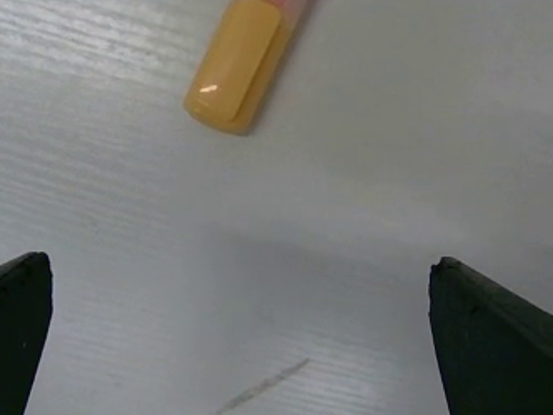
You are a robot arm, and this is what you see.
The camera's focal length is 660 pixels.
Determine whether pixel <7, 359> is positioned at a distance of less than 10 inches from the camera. Yep
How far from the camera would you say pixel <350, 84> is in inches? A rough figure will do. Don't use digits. Nine inches
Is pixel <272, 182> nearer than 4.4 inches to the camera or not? Nope
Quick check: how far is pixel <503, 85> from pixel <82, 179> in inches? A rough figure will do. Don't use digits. Six inches
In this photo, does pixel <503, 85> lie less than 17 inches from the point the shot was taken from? Yep
